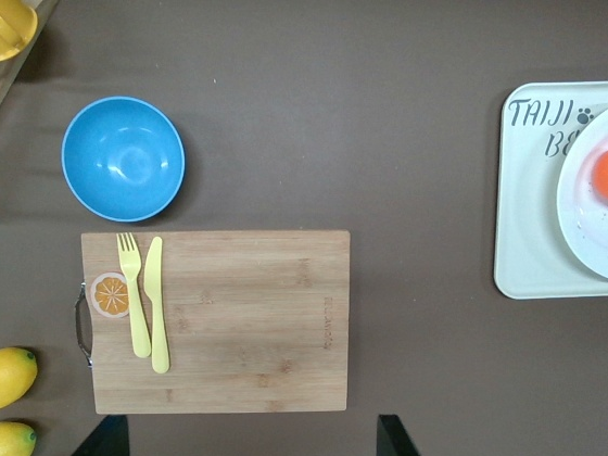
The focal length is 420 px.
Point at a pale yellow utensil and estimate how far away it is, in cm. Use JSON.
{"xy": [130, 261], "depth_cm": 51.2}
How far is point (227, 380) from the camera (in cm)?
54.3
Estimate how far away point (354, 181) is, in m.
0.52
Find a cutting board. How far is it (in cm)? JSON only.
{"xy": [256, 301], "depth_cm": 52.7}
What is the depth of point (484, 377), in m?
0.56
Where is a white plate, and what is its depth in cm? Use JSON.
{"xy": [592, 223], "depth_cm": 53.1}
